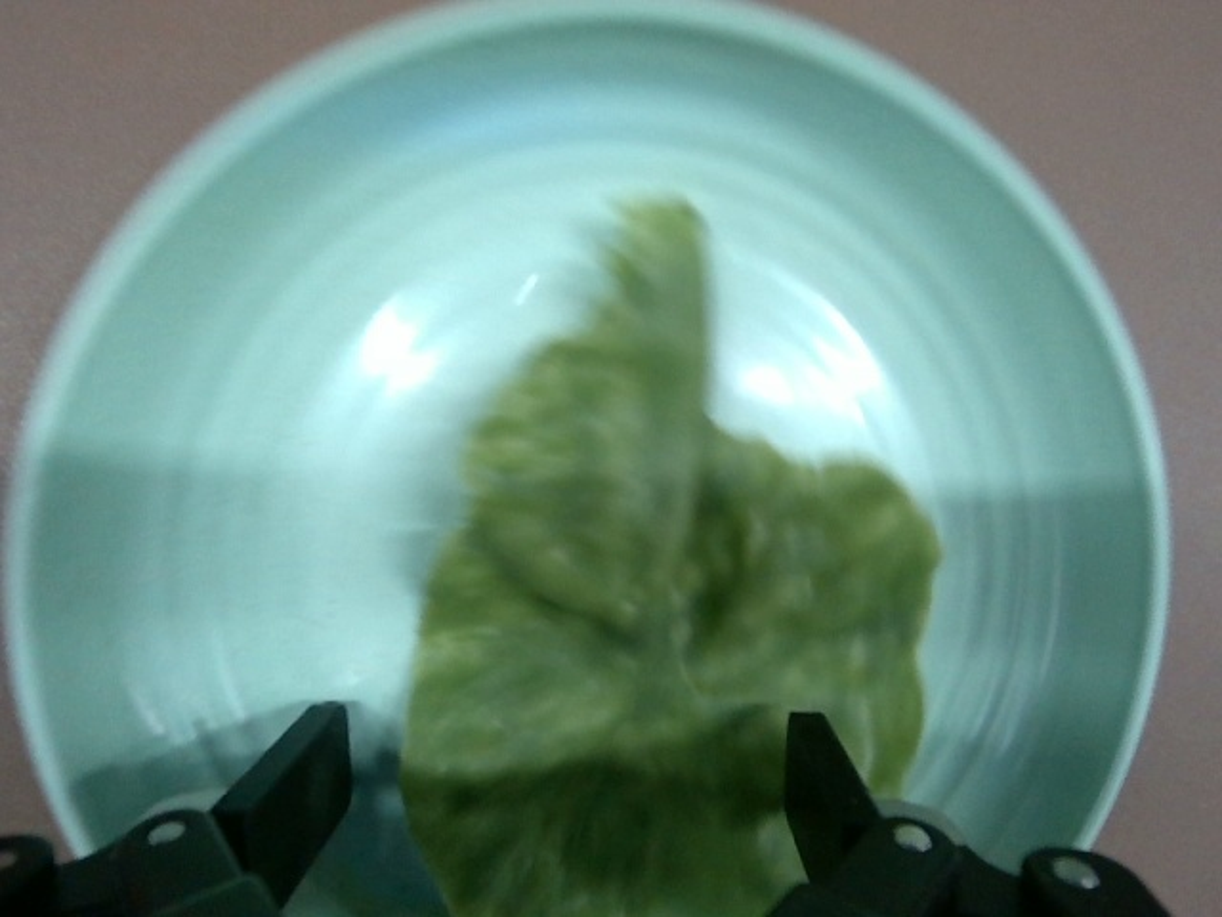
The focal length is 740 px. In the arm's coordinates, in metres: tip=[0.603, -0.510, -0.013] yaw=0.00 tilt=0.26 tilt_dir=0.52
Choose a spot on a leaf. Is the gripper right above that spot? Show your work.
Leaf: at (667, 669)
Spot straight below the gripper: (570, 746)
Error right in the image ≈ 0.016 m
Error up in the image ≈ 0.022 m
Image right, in the arm's axes = (cos(yaw), sin(yaw)) = (cos(0.00), sin(0.00)) = (1.000, 0.000)
Image up, in the arm's axes = (-sin(yaw), cos(yaw)) = (0.000, 1.000)
Move = error right × image right + error up × image up = 0.016 × (1.000, 0.000) + 0.022 × (0.000, 1.000) = (0.016, 0.022) m
New position = tip + move = (0.603, -0.510) + (0.016, 0.022) = (0.619, -0.488) m
Distance to move = √(0.016² + 0.022²) = 0.027 m
Lined up (within 0.02 m)? 0.027 ≥ 0.02, so no
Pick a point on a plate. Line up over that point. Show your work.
Plate: at (172, 480)
Spot straight below the gripper: (570, 746)
Error right in the image ≈ -0.074 m
Error up in the image ≈ 0.060 m
Image right, in the arm's axes = (cos(yaw), sin(yaw)) = (cos(0.00), sin(0.00)) = (1.000, 0.000)
Image up, in the arm's axes = (-sin(yaw), cos(yaw)) = (0.000, 1.000)
Move = error right × image right + error up × image up = -0.074 × (1.000, 0.000) + 0.060 × (0.000, 1.000) = (-0.074, 0.060) m
New position = tip + move = (0.603, -0.510) + (-0.074, 0.060) = (0.529, -0.450) m
Distance to move = √((-0.074)² + 0.060²) = 0.095 m
Lined up before the move (within 0.02 m)? 0.095 ≥ 0.02, so no
